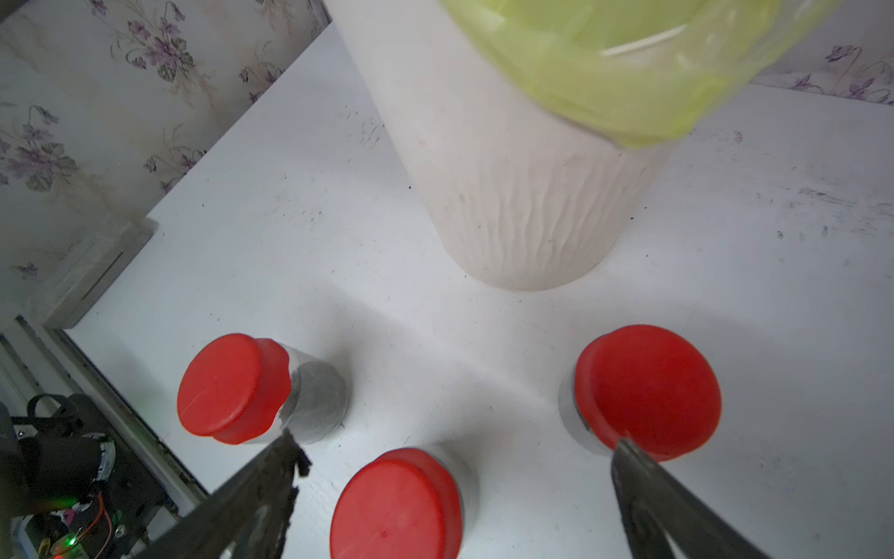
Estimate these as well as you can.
From the camera's view, which way should the gripper move to reach the red cap seen at (x=237, y=381): right or left?
Answer:
Left
Drag the red cap seen at (x=237, y=381) horizontally toward the nearest side edge of the frame. Which of its sides is at the back, left or right?
Answer:
Right
Which way must the camera pan, right or left, for the yellow bag seen at (x=631, y=66) to arrive at the middle of the frame?
Answer:
Right
